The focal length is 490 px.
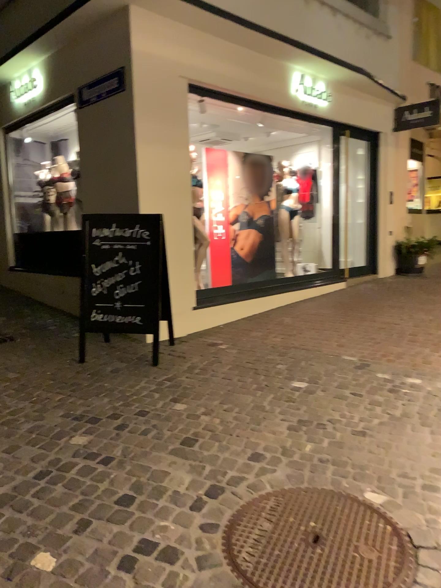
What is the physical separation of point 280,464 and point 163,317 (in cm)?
242

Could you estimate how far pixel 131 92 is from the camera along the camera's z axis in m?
4.36

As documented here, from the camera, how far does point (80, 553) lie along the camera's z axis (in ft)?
6.08

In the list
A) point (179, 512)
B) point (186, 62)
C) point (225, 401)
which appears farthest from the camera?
point (186, 62)

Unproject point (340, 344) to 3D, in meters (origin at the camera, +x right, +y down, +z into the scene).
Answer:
(1.09, 0.52, 4.41)

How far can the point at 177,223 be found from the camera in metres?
4.80

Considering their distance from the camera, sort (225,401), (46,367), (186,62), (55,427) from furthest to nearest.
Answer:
(186,62) > (46,367) > (225,401) > (55,427)

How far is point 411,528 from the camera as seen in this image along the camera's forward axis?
1.95 meters

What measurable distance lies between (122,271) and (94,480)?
78.1 inches

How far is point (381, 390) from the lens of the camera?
335 centimetres

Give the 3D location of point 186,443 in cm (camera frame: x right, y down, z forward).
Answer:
(-18, 86, 267)

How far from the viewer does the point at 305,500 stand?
84.7 inches

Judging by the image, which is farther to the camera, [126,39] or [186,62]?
[186,62]

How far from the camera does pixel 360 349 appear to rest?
4.27 m

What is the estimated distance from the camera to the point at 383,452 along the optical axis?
100.0 inches

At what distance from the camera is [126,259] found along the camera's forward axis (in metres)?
3.99

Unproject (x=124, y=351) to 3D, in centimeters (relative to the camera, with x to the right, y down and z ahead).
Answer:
(-84, 56, 428)

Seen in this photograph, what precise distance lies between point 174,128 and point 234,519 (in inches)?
146

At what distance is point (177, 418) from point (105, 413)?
458 mm

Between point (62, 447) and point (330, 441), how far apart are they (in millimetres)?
1466

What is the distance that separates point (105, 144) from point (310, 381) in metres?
2.99

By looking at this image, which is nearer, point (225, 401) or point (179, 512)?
point (179, 512)

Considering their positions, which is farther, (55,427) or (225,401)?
(225,401)
